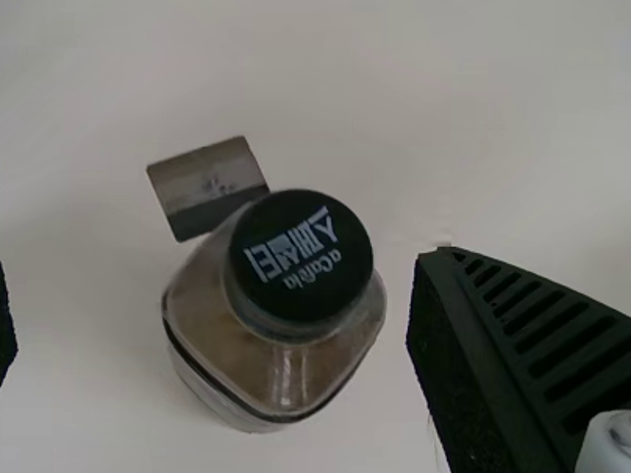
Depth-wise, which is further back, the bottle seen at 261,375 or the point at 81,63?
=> the point at 81,63
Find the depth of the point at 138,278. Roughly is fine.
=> Depth: 32 centimetres.
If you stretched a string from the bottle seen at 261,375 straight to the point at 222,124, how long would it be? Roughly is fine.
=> Approximately 22 centimetres.
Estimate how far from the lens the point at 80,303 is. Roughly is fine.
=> Estimated at 31 centimetres.
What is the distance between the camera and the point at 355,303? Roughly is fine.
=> I'd estimate 16 centimetres.
